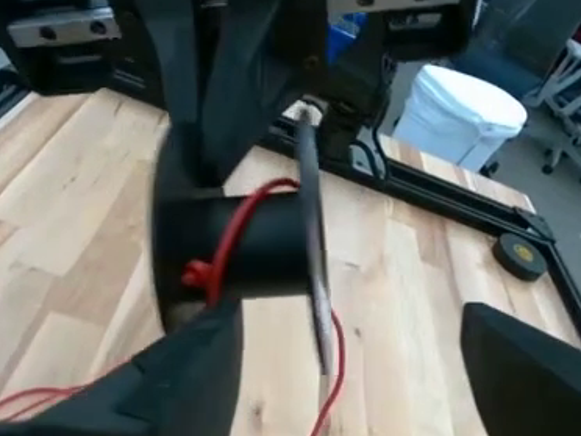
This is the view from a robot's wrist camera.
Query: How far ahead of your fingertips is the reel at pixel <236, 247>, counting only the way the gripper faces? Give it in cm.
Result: 1.2
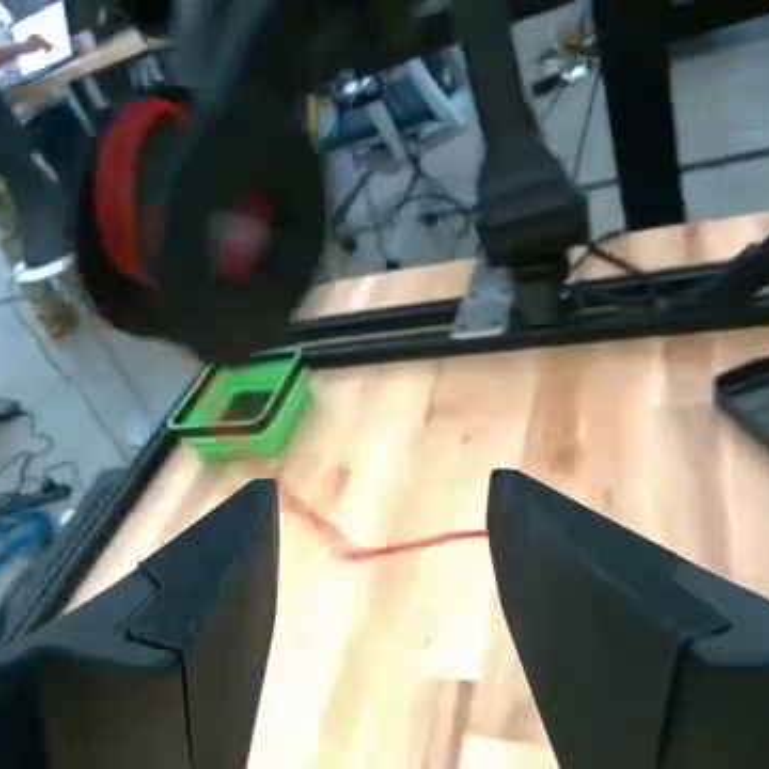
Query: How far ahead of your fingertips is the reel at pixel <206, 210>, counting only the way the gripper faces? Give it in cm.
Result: 11.3
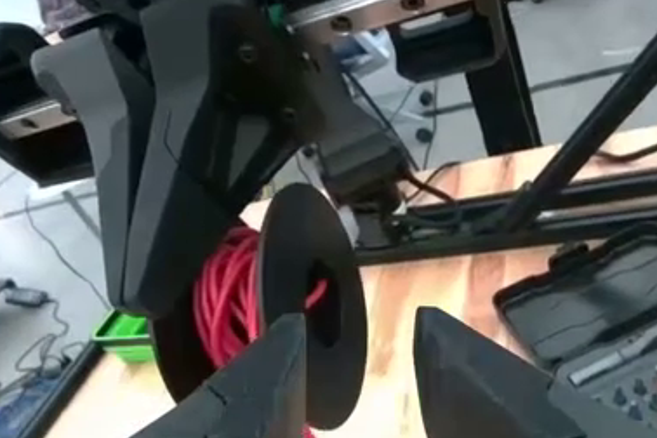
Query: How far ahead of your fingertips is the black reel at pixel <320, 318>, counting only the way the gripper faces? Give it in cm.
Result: 4.7
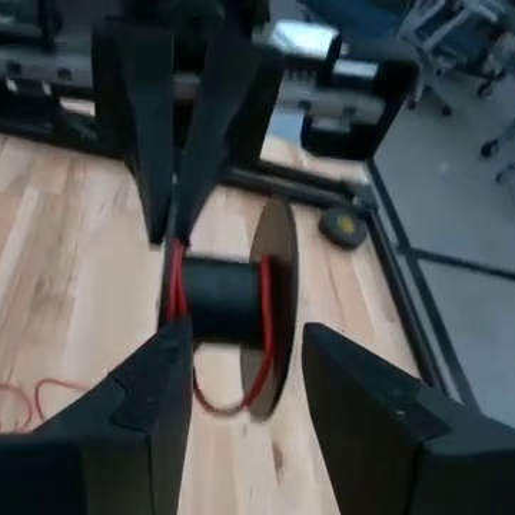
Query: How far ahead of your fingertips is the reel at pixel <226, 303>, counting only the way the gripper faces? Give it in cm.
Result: 2.1
